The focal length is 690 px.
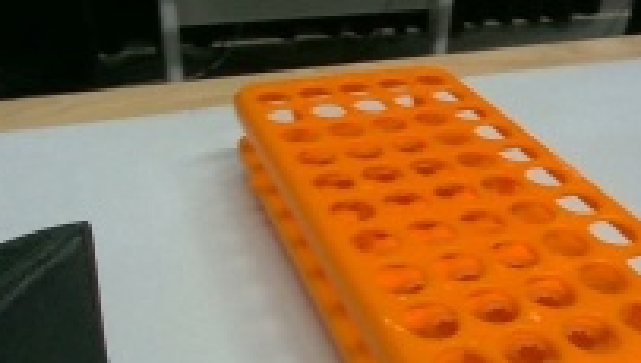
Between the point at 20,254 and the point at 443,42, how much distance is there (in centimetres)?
193.6

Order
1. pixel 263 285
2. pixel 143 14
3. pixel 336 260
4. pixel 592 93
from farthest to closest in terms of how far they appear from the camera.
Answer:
pixel 143 14 → pixel 592 93 → pixel 263 285 → pixel 336 260

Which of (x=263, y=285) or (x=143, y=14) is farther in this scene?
(x=143, y=14)

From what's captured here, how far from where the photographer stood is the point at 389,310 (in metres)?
0.216

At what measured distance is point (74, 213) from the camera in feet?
1.134

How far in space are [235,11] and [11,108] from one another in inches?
53.28

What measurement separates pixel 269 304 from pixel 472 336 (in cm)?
10.7

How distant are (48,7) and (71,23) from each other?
6.6 cm

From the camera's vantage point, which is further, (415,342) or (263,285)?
(263,285)

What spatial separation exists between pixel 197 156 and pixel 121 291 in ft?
0.407

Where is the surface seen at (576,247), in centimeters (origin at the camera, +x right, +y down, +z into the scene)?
(9.8, 2.5, 25.5)

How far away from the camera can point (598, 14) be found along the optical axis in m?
2.653

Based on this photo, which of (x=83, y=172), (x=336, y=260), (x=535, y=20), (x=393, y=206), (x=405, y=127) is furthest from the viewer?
(x=535, y=20)

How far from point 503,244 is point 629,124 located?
254 millimetres

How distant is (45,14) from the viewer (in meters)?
1.673

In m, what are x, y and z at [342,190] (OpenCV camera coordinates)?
(0.010, 0.004, 0.279)

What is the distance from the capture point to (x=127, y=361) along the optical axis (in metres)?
0.259

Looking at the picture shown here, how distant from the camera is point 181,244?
12.82 inches

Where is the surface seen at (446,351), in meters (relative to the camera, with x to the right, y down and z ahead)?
(0.038, 0.051, 0.201)

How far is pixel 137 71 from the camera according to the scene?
2.038 m

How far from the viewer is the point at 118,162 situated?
0.392 meters

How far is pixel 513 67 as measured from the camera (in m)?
0.593

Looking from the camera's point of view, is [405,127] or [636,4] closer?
[405,127]
